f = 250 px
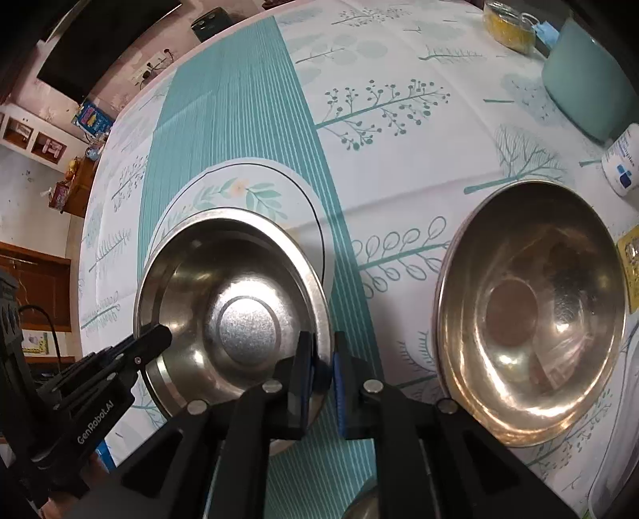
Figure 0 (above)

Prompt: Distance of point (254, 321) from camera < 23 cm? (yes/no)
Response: Yes

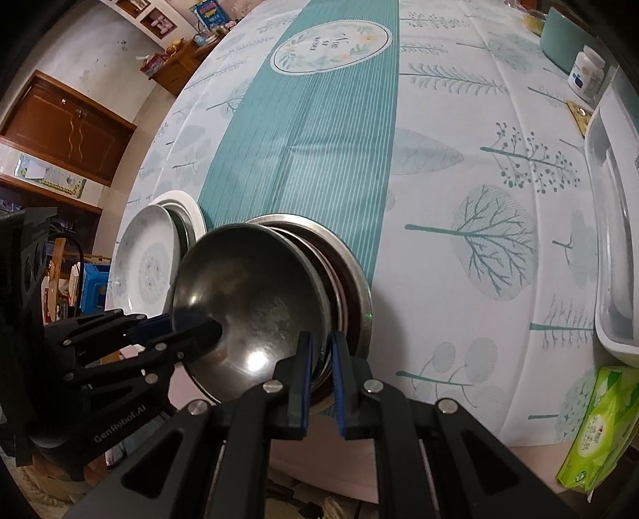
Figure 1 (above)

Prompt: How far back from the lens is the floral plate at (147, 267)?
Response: Approx. 27.6 cm

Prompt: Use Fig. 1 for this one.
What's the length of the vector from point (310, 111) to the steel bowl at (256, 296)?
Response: Approx. 22.7 cm

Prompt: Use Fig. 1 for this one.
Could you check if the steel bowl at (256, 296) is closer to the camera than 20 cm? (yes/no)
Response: Yes

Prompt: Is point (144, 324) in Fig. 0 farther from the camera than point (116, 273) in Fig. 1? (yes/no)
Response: No

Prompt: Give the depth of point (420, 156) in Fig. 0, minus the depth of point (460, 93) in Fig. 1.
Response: -3.1 cm

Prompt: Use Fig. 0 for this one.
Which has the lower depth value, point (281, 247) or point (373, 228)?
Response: Point (281, 247)

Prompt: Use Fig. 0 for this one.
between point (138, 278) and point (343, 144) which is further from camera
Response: Point (138, 278)

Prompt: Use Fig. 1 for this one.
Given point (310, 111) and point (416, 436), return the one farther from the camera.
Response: Point (310, 111)

